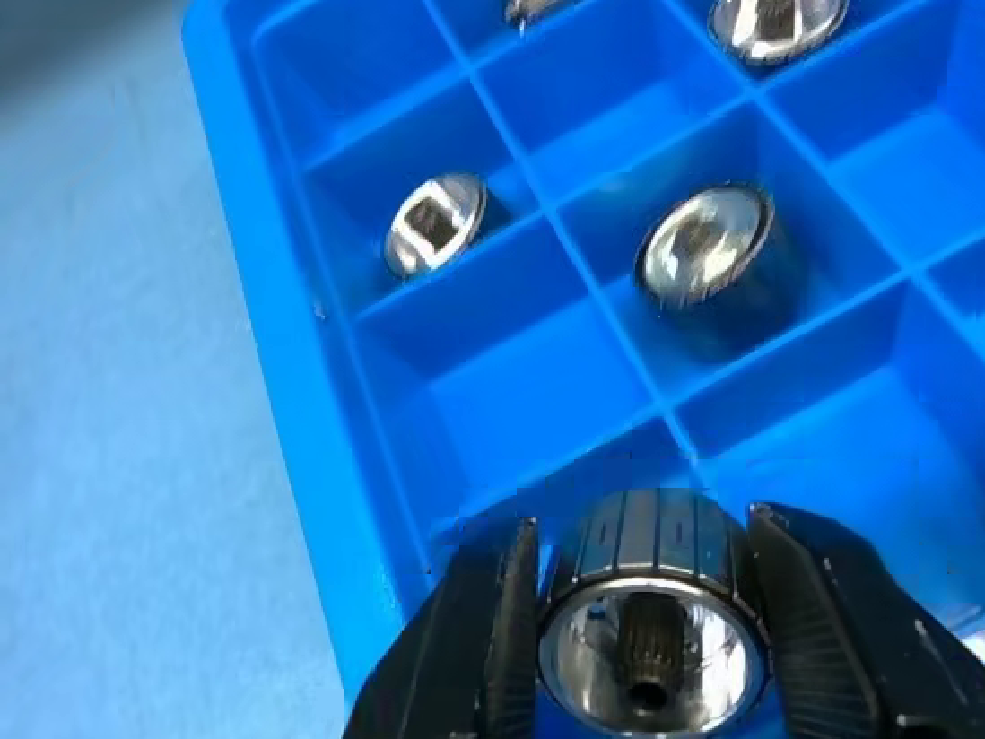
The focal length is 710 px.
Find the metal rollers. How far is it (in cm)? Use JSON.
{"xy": [650, 608], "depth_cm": 9.6}
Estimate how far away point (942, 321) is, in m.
0.12
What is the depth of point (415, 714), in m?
0.07
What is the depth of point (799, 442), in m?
0.15
